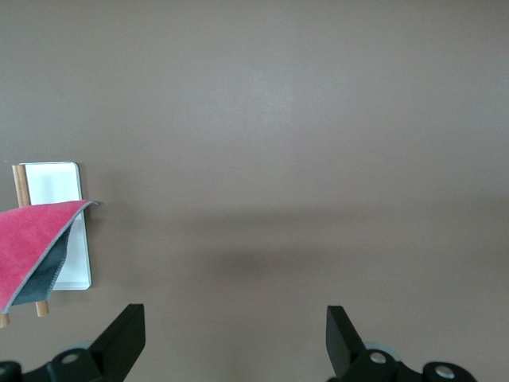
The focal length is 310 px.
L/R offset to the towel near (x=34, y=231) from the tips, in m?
Left 0.321 m

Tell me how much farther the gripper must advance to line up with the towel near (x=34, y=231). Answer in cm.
About 28.9 cm

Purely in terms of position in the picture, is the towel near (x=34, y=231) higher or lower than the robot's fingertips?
Higher

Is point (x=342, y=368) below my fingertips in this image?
Yes

